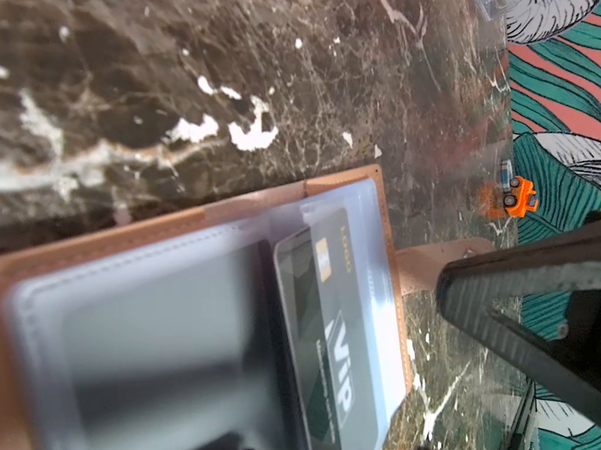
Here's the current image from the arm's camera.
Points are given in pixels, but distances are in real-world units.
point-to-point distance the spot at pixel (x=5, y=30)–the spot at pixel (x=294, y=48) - 9 centimeters
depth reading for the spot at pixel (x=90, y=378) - 7 centimeters
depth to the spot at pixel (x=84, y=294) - 7 centimeters
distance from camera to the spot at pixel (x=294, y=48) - 14 centimeters
